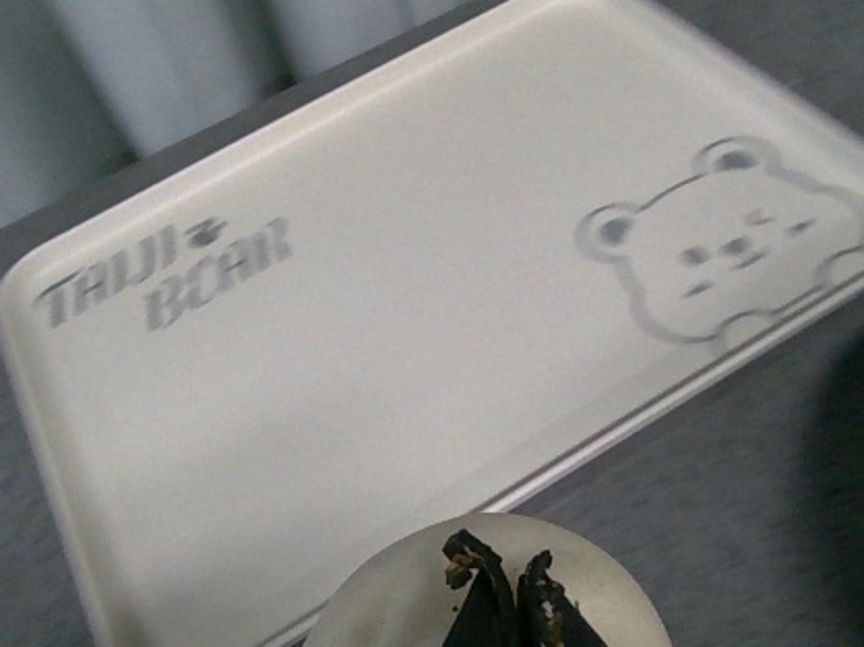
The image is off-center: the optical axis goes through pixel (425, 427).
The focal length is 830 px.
- Camera-frame coordinates of the bear drawing (x right, y down, z forward), in cm?
= (13.9, -8.1, 36.2)
